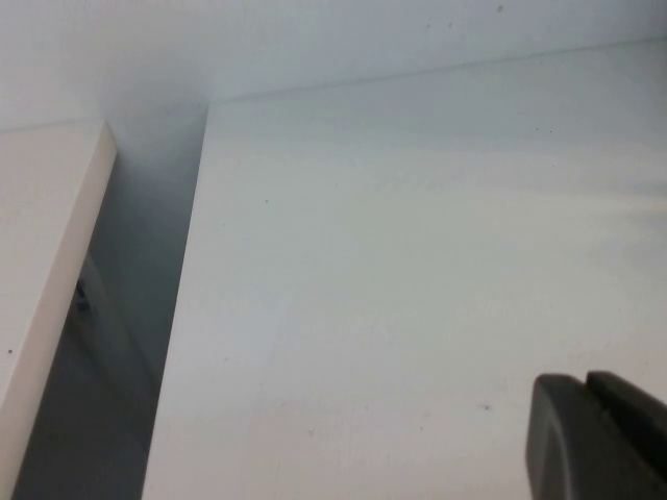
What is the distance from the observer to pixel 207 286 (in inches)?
15.01

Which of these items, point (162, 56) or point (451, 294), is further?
point (162, 56)

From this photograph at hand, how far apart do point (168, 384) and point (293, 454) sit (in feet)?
0.267

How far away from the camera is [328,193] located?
447 mm

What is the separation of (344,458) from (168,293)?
18.11 inches

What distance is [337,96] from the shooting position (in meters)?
0.557

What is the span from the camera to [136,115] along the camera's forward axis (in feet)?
1.832

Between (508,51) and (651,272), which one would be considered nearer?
(651,272)

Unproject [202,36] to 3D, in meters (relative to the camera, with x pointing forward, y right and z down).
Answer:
(0.520, -0.104, -0.182)

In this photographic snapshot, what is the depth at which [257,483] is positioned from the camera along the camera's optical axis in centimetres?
27.5

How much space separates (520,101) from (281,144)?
0.200 meters

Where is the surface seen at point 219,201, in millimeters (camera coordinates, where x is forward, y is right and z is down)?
(453, -79, -41)

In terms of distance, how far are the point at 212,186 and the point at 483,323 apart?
23.3cm

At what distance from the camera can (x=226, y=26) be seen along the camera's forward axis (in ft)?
1.695

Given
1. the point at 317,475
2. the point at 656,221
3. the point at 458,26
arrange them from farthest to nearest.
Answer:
the point at 458,26
the point at 656,221
the point at 317,475

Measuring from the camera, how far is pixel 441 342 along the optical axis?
32.9cm

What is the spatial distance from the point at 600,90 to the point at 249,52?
11.53 inches

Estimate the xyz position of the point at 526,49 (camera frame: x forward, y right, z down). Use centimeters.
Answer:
(56.7, 17.6, -18.7)

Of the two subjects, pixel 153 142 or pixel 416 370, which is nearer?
pixel 416 370

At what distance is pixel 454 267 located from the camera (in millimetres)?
373

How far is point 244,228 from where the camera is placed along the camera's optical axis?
0.425 metres

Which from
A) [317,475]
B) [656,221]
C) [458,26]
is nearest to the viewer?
[317,475]

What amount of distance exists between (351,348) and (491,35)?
0.355 metres
